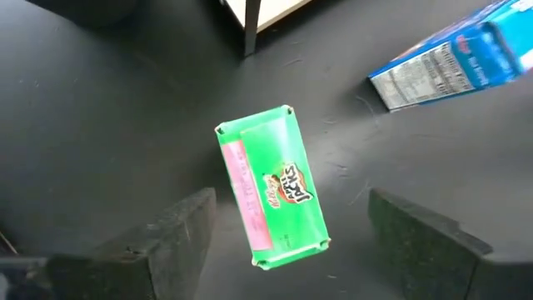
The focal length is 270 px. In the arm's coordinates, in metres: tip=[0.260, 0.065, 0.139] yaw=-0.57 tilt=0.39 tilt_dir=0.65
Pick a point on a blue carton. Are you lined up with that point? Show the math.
Blue carton: at (475, 57)
Spot straight below the gripper: (282, 192)
Gap right in the image ~ 0.117 m
Gap up in the image ~ 0.075 m
Image right, in the arm's axes = (cos(yaw), sin(yaw)) = (cos(-0.57), sin(-0.57)) = (0.842, -0.540)
Image up, in the arm's axes = (-sin(yaw), cos(yaw)) = (0.540, 0.842)
Move = gap right * image right + gap up * image up = 0.117 * (0.842, -0.540) + 0.075 * (0.540, 0.842) = (0.139, 0.000) m
Target = tip + move = (0.260, 0.065) + (0.139, 0.000) = (0.399, 0.065) m
Distance to move = sqrt(0.139**2 + 0.000**2) = 0.139 m
Lined up (within 0.02 m)? 0.139 >= 0.02, so no
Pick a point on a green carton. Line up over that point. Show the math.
Green carton: at (260, 138)
Spot straight below the gripper: (282, 192)
Gap right in the image ~ -0.011 m
Gap up in the image ~ 0.026 m
Image right, in the arm's axes = (cos(yaw), sin(yaw)) = (cos(-0.57), sin(-0.57)) = (0.842, -0.540)
Image up, in the arm's axes = (-sin(yaw), cos(yaw)) = (0.540, 0.842)
Move = gap right * image right + gap up * image up = -0.011 * (0.842, -0.540) + 0.026 * (0.540, 0.842) = (0.005, 0.028) m
Target = tip + move = (0.260, 0.065) + (0.005, 0.028) = (0.265, 0.093) m
Distance to move = sqrt(0.005**2 + 0.028**2) = 0.028 m
Lined up before the move (within 0.02 m)? 0.028 >= 0.02, so no
